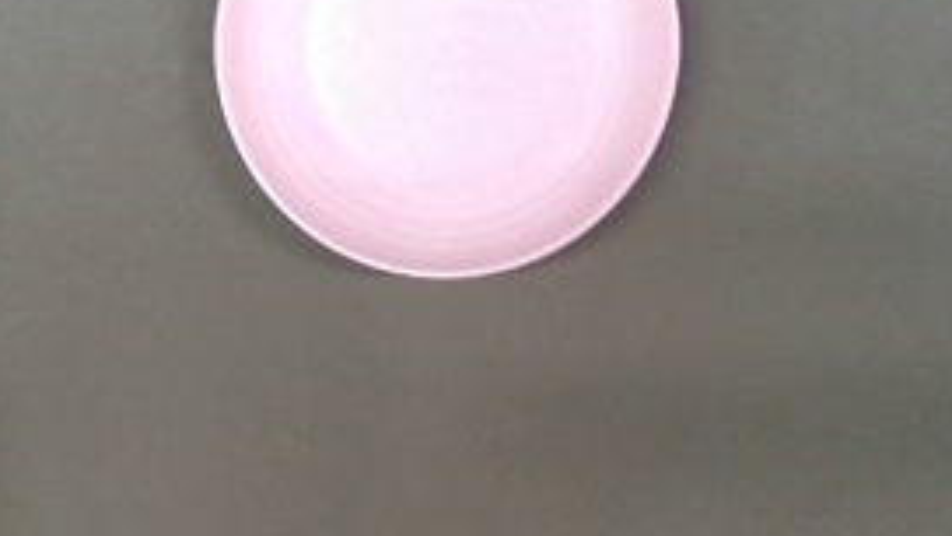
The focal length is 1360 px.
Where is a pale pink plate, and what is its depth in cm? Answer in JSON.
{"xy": [446, 8], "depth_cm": 60.5}
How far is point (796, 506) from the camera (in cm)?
63.9
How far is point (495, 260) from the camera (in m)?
0.608
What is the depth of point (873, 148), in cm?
60.9
